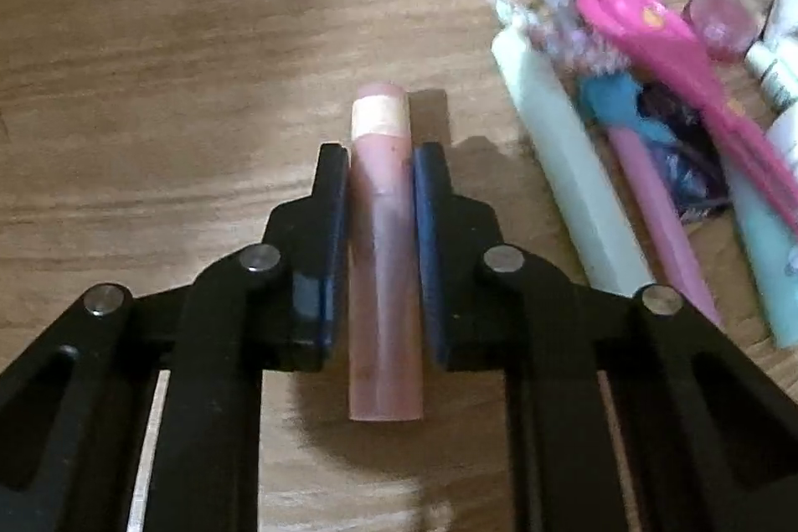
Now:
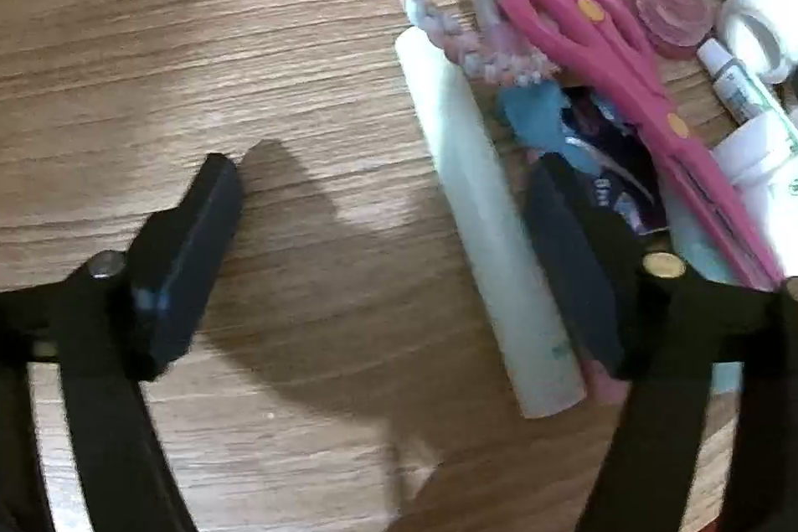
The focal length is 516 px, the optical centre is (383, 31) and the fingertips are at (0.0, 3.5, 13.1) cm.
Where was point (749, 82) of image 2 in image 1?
[792, 78]
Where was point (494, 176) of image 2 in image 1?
[584, 150]
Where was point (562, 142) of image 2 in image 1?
[637, 122]
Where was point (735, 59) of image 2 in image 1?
[779, 59]
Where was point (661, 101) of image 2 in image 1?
[718, 89]
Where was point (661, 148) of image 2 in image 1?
[721, 126]
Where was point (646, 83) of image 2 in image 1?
[705, 75]
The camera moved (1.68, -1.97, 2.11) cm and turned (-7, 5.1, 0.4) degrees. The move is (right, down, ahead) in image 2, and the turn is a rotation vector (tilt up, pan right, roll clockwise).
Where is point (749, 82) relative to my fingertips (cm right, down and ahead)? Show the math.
In image 1: (792, 78)
Lens distortion: large, but it mostly cancels out here
Without the rotation = (792, 78) rotated by (7, -5.1, -0.4) degrees = (721, 11)
Disparity in y = 11 - 82 = -71 px
Pixels from centre = 11 - 31 = -20 px
Depth = (focal length * move down - pixels from centre * move ahead) / disparity = (516 * (-1.97) - (-20) * 2.11) / (-71) = (-1016.52 - (-42.2)) / (-71) = -974.32 / (-71) = 13.7 cm
Right of the camera ≈ 11.9 cm
Down from the camera ≈ 1.7 cm
From the fingertips = (right, down, depth) - fingertips = (11.9, 1.7, 13.7) - (0.0, 3.5, 13.1) = (11.9, -1.8, 0.6) cm
Is that point where the fingertips would close? no
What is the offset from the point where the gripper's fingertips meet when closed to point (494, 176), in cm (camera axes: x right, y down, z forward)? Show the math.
In image 1: (584, 150)
Lens distortion: large, but it mostly cancels out here
Without the rotation = (584, 150) rotated by (7, -5.1, -0.4) degrees = (530, 81)
Disparity in y = 81 - 176 = -95 px
Pixels from centre = 81 - 31 = 50 px
Depth = (focal length * move down - pixels from centre * move ahead) / disparity = (516 * (-1.97) - 50 * 2.11) / (-95) = (-1016.52 - 105.5) / (-95) = -1122.02 / (-95) = 11.8 cm
Right of the camera ≈ 2.7 cm
Down from the camera ≈ 3.5 cm
From the fingertips = (right, down, depth) - fingertips = (2.7, 3.5, 11.8) - (0.0, 3.5, 13.1) = (2.7, 0.0, -1.3) cm
Is that point where the fingertips would close? maybe
